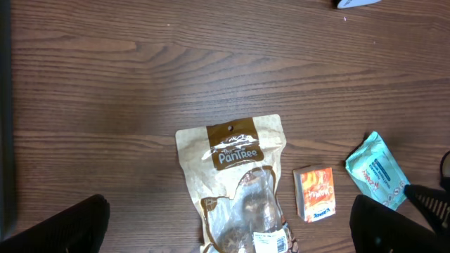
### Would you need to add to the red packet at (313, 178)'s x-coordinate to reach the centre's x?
no

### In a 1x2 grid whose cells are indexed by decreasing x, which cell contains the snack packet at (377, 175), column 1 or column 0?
column 0

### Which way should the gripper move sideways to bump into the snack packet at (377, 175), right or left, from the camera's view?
right

